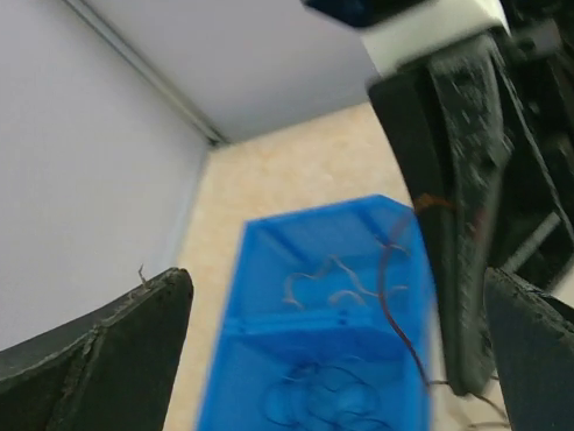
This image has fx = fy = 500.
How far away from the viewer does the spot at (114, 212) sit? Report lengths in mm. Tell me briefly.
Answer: In camera coordinates, the spot at (114, 212) has a depth of 874 millimetres.
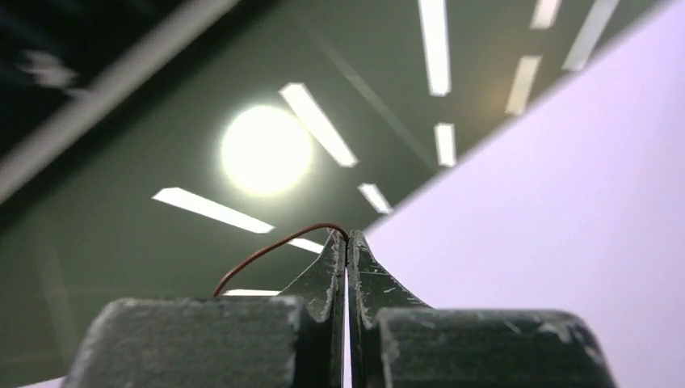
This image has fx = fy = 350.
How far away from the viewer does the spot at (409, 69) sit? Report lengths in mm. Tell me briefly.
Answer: In camera coordinates, the spot at (409, 69) has a depth of 1233 millimetres.
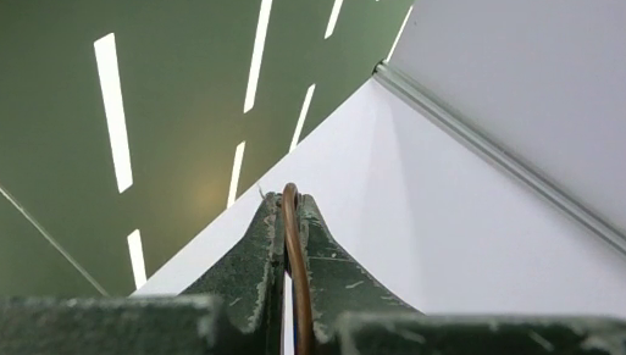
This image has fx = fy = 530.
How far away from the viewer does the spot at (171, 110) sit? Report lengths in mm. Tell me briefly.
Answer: In camera coordinates, the spot at (171, 110) has a depth of 1192 millimetres.
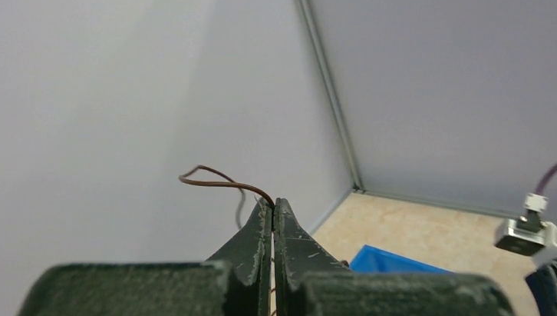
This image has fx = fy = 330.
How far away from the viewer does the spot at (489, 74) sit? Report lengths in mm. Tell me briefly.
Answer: In camera coordinates, the spot at (489, 74) has a depth of 710 millimetres.
